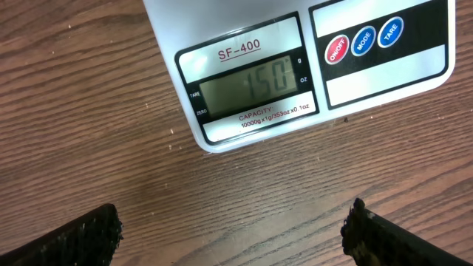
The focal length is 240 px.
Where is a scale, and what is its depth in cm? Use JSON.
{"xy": [296, 70], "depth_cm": 13.1}
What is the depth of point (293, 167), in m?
0.161
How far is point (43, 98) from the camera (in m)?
0.154
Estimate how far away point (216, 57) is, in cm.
12.8
